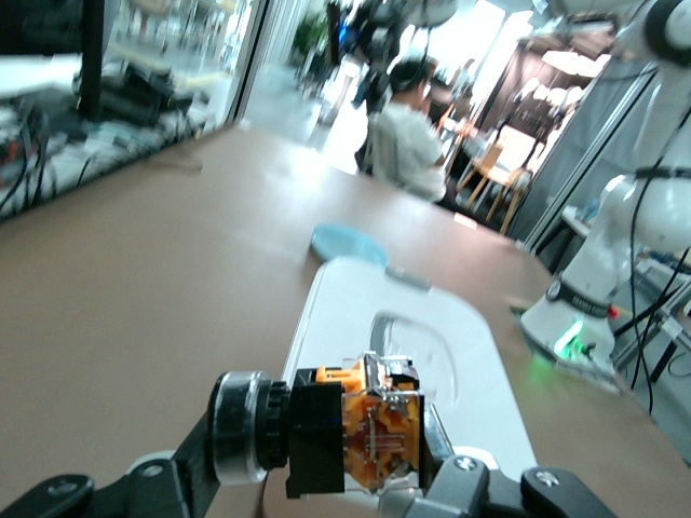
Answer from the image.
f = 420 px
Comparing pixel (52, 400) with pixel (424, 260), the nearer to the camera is pixel (52, 400).
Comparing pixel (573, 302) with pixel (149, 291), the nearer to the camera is pixel (149, 291).
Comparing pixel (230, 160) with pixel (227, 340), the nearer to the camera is pixel (227, 340).
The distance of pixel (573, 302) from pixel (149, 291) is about 869 millimeters.
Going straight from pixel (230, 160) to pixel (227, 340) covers 727 millimeters.
